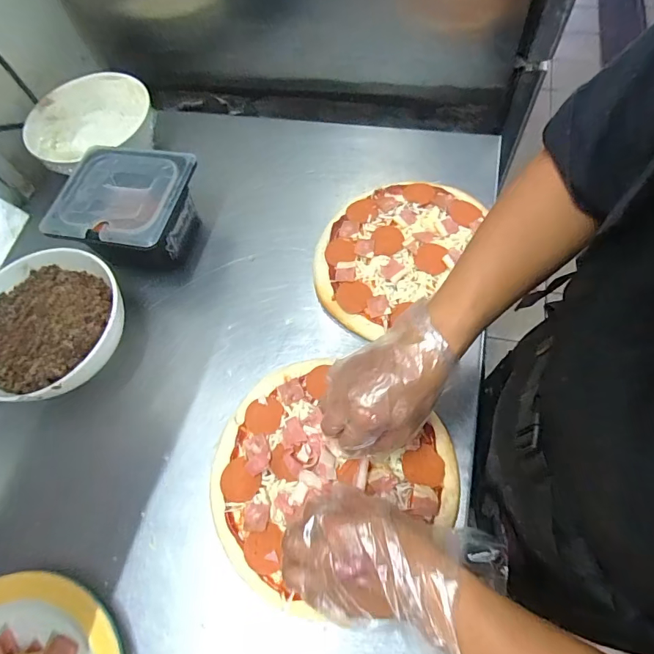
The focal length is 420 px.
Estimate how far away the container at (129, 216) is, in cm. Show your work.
Edge pixels: (40, 222), (200, 222)
True size ≈ 22.5 cm
Apparent size = 200 − 40 = 160 px
Distance = focal length × true size / apparent size = 420 × 22.5 / 160 = 59.1 cm
